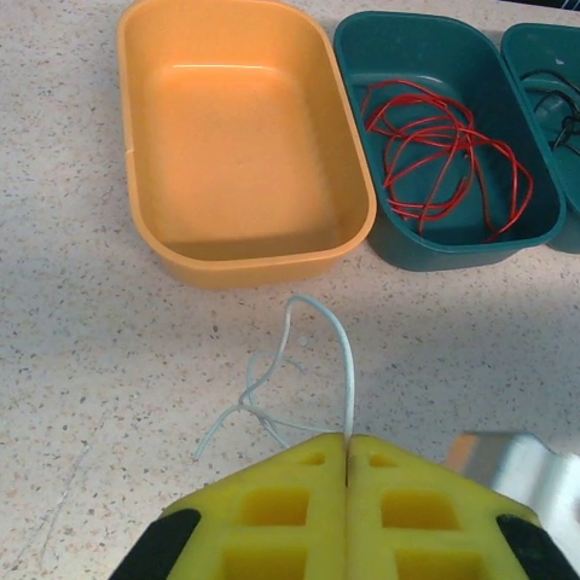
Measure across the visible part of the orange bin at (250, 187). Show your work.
Actual size: about 16.1 cm
Edges: (126, 148), (355, 131)
Apparent size = sqrt((355 - 126)^2 + (148 - 131)^2) = 230 px
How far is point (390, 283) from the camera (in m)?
0.39
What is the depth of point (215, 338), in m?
0.34
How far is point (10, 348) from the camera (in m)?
0.30
